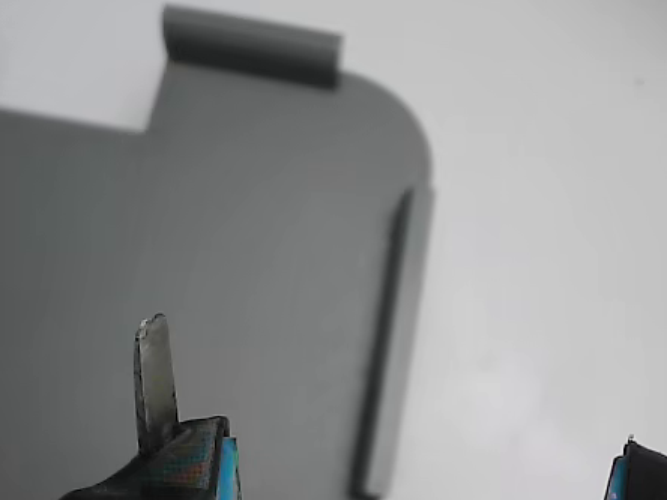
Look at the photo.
Measured from the camera, pixel <609, 110> sits behind pixel <266, 84> by 7 cm.
Comparing pixel <476, 186> and pixel <287, 337>, the smaller distance from the camera belongs to pixel <287, 337>.
Between pixel <178, 32> and pixel <437, 308>, the more distant from the lens is pixel <437, 308>.
From the look of it, pixel <110, 427> is 27 cm from the camera.
The segment joining pixel <287, 337> and pixel <437, 308> has a length of 8 cm.
